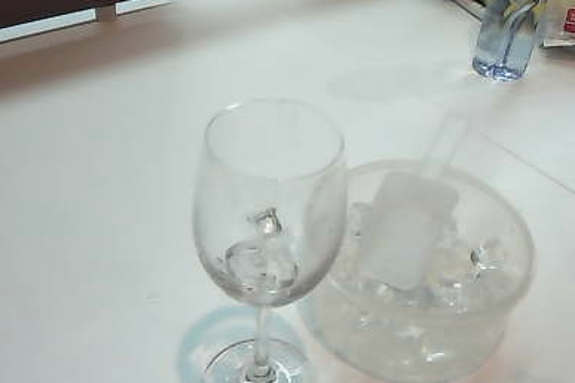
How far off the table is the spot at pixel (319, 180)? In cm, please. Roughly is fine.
about 19 cm
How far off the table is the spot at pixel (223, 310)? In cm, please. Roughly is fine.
about 0 cm
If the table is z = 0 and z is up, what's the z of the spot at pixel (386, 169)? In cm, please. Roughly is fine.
about 7 cm
